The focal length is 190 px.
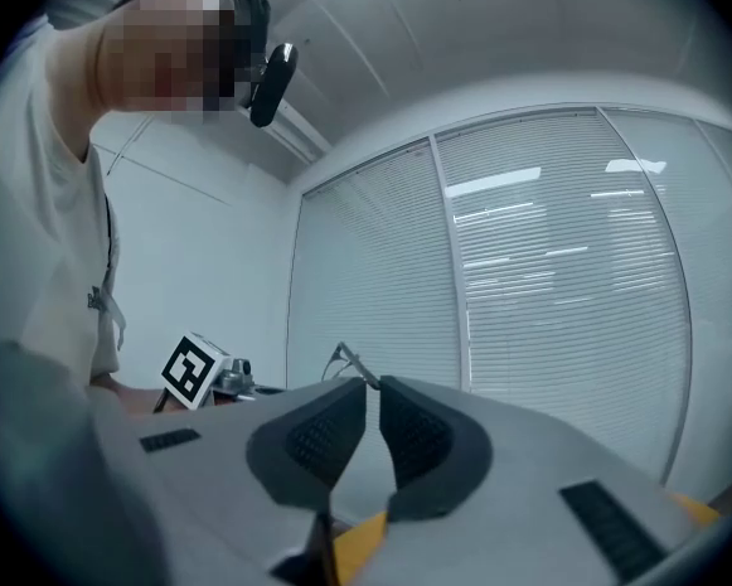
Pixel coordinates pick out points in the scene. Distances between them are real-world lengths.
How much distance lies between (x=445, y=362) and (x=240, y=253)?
1.448 m

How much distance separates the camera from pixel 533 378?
536mm

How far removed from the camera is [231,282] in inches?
45.31

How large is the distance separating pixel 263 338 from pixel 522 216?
1.681 metres

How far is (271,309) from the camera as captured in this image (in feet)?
4.427

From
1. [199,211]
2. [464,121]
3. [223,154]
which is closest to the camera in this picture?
[464,121]

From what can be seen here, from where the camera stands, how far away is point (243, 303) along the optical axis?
3.964 ft

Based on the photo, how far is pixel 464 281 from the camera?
0.726 meters

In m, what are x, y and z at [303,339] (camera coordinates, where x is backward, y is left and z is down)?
(-1.153, 0.395, 0.295)

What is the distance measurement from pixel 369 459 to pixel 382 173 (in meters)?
1.610

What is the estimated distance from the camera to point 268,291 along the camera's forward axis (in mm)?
1374

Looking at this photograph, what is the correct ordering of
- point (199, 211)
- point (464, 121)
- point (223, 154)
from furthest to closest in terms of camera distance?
1. point (223, 154)
2. point (199, 211)
3. point (464, 121)

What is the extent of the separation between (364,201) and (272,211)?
903mm

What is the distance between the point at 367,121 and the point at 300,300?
1.480 metres

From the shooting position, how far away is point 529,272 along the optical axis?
0.595 meters

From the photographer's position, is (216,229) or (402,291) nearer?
(402,291)

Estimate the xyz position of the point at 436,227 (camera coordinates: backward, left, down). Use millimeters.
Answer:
(-826, -330, -305)

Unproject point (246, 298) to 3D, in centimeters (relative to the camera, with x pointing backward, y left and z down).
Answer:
(-122.6, 84.7, 4.3)

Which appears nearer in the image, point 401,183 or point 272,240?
point 401,183

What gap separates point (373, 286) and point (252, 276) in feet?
3.081

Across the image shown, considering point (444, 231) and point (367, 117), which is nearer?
point (444, 231)

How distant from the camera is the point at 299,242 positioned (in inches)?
52.52

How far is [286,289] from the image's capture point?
129.7 centimetres
